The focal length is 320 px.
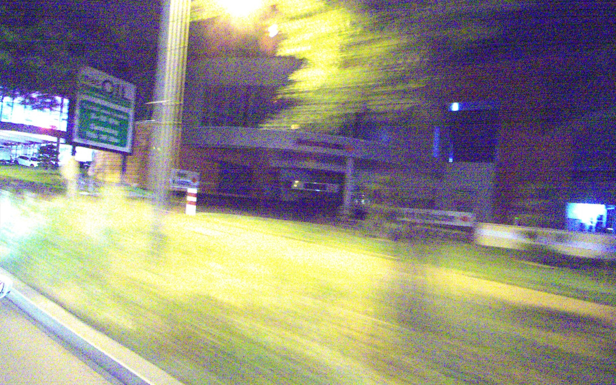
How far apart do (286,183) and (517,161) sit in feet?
87.3

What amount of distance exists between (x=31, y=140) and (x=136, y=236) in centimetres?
6790

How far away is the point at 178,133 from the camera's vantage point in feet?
85.8

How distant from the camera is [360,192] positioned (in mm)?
40989

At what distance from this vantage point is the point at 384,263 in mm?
7341

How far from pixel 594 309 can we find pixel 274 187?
3524 cm

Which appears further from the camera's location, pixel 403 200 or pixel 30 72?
pixel 30 72

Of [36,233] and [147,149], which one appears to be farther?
[147,149]

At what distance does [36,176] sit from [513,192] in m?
43.2

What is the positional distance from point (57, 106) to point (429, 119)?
19793 millimetres

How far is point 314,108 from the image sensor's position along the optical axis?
3182 millimetres

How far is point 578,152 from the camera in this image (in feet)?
128

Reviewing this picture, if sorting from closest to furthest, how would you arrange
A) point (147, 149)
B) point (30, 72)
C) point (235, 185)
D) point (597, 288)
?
point (597, 288) < point (30, 72) < point (147, 149) < point (235, 185)

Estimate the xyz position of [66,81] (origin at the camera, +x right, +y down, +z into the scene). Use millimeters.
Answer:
(-12244, -5798, 15994)

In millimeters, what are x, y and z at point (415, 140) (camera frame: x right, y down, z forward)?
(947, -521, 2828)

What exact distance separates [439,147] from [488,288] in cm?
2909

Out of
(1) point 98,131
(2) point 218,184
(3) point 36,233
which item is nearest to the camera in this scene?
(3) point 36,233

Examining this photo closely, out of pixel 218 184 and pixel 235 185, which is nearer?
pixel 218 184

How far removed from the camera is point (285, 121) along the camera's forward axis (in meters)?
3.23

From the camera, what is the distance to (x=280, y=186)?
4066 centimetres

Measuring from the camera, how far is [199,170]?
93.1 feet

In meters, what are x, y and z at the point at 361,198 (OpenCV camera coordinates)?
(6.72, -0.32, 40.89)

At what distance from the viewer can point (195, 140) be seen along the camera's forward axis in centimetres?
2593
